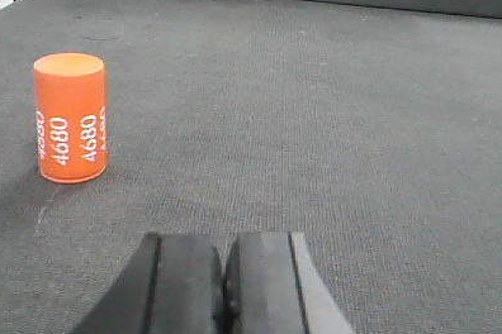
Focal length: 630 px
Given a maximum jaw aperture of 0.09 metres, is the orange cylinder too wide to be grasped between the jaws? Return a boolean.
false
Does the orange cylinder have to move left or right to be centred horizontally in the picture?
right
